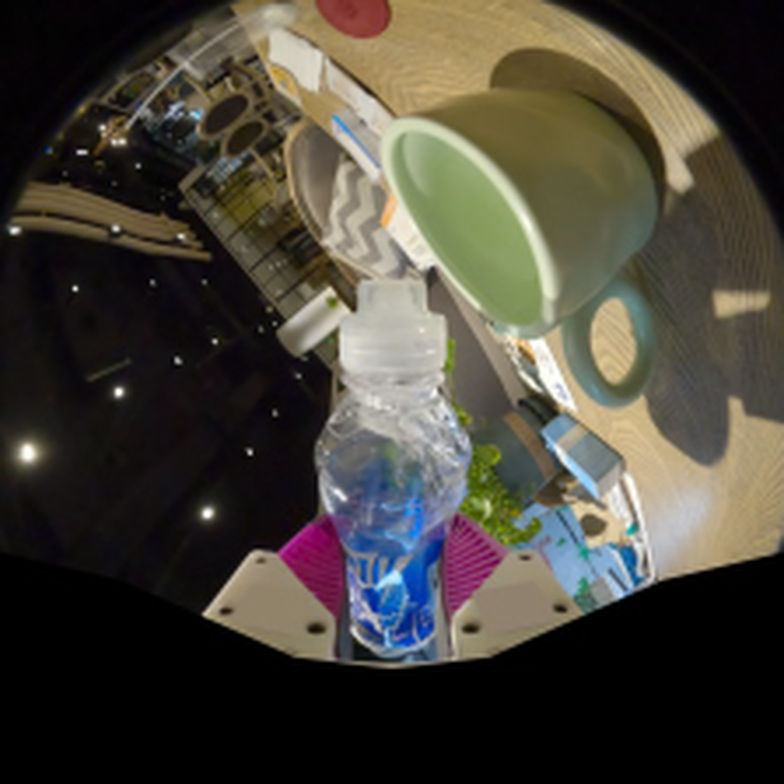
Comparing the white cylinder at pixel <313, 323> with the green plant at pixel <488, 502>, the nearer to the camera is the green plant.
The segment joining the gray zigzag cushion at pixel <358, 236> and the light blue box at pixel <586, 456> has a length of 1042 mm.
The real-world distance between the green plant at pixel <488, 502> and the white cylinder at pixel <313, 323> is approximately 5200 mm.
